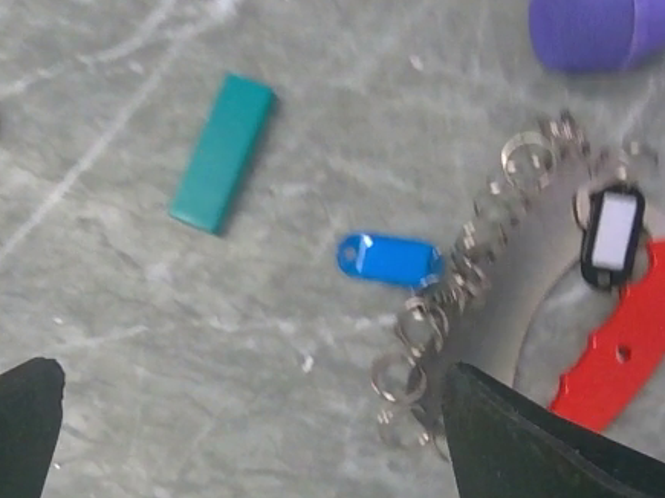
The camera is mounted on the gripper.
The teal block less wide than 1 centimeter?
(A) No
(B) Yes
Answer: A
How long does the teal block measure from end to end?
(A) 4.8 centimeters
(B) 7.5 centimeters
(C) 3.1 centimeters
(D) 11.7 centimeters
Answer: B
